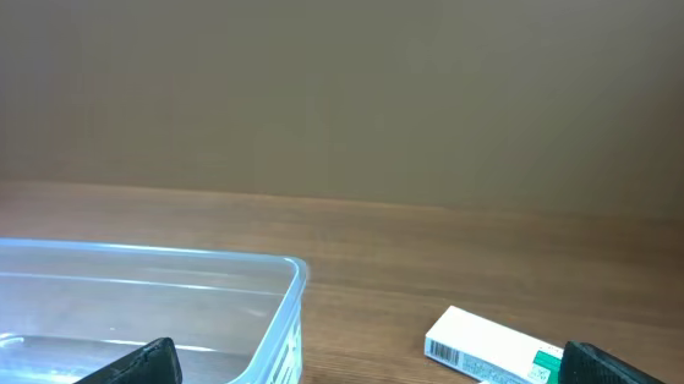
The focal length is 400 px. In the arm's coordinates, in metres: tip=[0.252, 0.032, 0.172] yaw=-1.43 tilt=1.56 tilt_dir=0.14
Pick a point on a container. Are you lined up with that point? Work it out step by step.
Container: pixel (92, 299)
Where the gripper would land, going straight down: below the picture
Gap right in the picture ≈ -0.242 m
Gap up in the picture ≈ 0.196 m
Picture right, in the arm's axes = (cos(yaw), sin(yaw)) = (cos(-1.43), sin(-1.43)) = (0.140, -0.990)
Picture up, in the arm's axes = (-sin(yaw), cos(yaw)) = (0.990, 0.140)
Move = gap right × picture right + gap up × picture up = -0.242 × (0.140, -0.990) + 0.196 × (0.990, 0.140) = (0.160, 0.267) m
New position = tip + move = (0.252, 0.032) + (0.160, 0.267) = (0.412, 0.299) m
Distance to move = √(0.160² + 0.267²) = 0.311 m
Lined up (within 0.02 m)? 0.311 ≥ 0.02, so no
